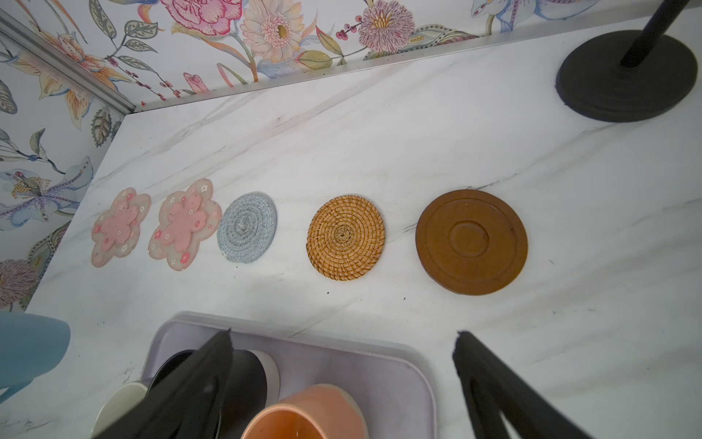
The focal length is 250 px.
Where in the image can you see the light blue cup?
[30,350]

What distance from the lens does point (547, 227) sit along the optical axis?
0.833ft

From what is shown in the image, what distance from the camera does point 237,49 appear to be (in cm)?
47.9

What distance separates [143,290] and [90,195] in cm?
33.8

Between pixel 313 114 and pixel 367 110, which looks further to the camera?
pixel 313 114

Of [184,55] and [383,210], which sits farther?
[184,55]

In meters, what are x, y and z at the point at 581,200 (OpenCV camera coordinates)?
(0.246, -0.009, 0.252)

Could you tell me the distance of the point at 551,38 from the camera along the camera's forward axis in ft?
1.07

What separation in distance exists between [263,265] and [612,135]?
1.443 ft

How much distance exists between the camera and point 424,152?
33.0 centimetres

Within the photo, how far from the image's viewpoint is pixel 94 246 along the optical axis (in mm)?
493

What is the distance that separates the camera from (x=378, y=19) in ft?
1.29

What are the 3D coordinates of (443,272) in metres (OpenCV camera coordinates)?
(0.108, 0.062, 0.262)

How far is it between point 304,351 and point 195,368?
0.23 m

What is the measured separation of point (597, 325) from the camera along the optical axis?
0.22m

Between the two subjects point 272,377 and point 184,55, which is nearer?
point 272,377

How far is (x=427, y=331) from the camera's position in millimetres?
256

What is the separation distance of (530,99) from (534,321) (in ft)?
0.81
